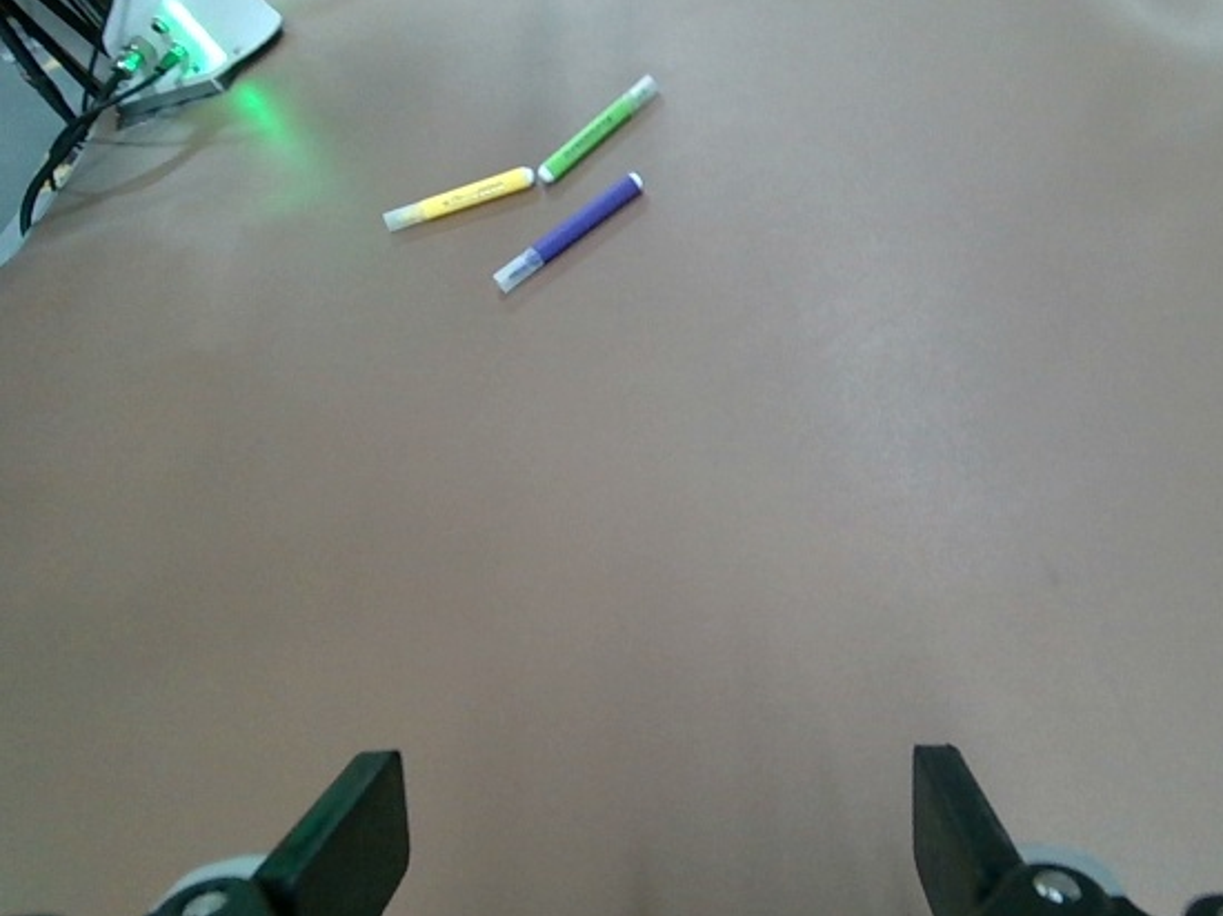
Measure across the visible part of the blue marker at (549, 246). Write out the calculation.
True size ≈ 13.1 cm
Endpoints: (499, 284), (642, 177)
Size in the image = √((642 - 499)² + (284 - 177)²) = 179 px
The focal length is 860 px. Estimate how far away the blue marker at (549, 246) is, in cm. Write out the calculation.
Distance from the camera = focal length · true size / size in the image = 860 · 13.1 / 179 = 62.9 cm
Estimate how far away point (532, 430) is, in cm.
52.4
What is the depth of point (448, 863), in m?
0.376
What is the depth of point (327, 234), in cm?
74.3
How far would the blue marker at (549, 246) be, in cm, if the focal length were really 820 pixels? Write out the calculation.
Distance from the camera = focal length · true size / size in the image = 820 · 13.1 / 179 = 60.0 cm
